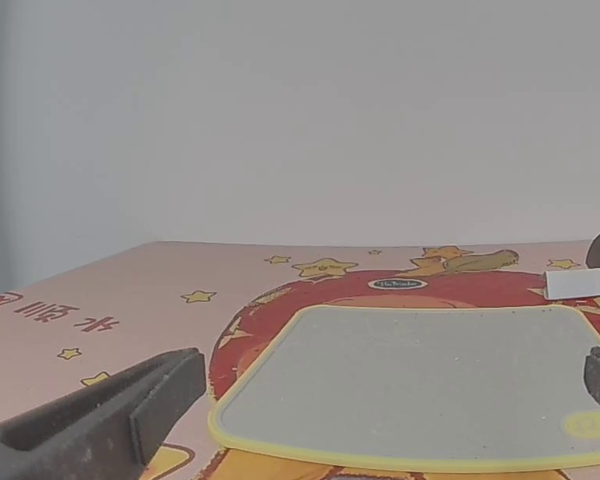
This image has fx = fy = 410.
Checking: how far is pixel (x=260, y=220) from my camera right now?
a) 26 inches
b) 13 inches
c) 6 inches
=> a
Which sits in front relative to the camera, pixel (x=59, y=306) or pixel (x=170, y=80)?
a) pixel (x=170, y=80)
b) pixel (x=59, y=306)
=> b
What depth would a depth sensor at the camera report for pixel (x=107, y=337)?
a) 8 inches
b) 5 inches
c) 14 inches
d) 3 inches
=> c
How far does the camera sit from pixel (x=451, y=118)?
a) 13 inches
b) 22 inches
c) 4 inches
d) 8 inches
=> b
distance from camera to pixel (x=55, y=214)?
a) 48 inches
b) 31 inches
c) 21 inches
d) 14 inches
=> b
